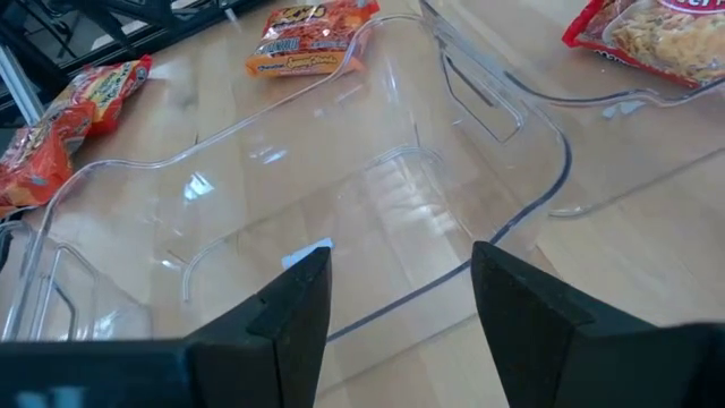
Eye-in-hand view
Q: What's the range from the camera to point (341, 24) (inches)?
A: Maybe 15.0 in.
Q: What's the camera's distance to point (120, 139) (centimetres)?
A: About 45.3 cm.
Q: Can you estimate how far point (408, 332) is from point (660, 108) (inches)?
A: The distance is about 9.4 in.
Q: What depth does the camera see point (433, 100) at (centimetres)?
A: Looks like 33.1 cm.
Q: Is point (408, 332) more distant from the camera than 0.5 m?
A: No
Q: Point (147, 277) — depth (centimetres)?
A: It's roughly 30.5 cm from the lens.
